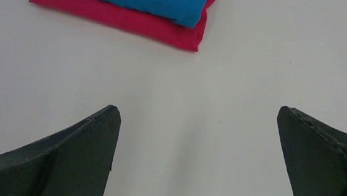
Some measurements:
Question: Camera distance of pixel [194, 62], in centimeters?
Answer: ~36.8 centimeters

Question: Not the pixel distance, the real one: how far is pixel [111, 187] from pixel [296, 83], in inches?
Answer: ~10.9 inches

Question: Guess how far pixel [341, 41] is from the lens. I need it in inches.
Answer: ~16.3 inches

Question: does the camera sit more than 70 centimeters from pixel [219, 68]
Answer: No

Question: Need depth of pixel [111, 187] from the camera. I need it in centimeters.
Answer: ~29.8 centimeters

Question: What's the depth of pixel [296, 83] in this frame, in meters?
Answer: ~0.371 meters

